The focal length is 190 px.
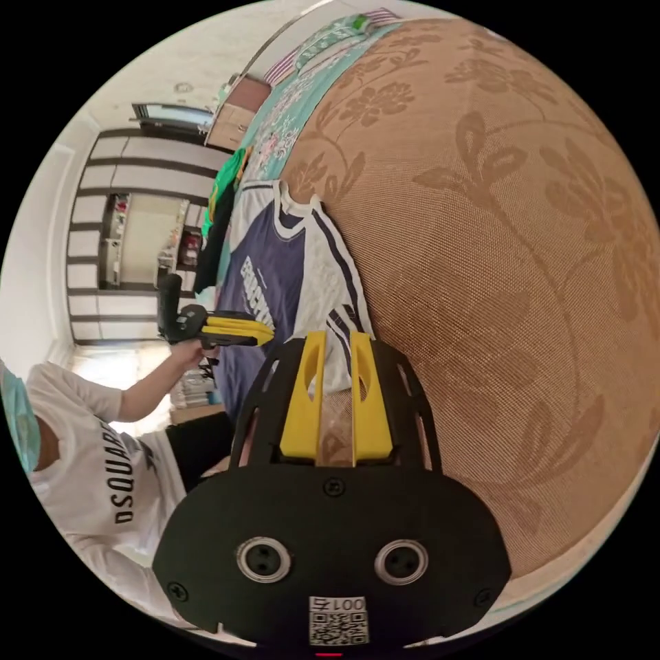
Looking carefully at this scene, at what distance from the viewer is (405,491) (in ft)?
0.140

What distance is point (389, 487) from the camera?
0.044 meters

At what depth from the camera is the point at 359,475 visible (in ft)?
0.156

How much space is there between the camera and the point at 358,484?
45 millimetres
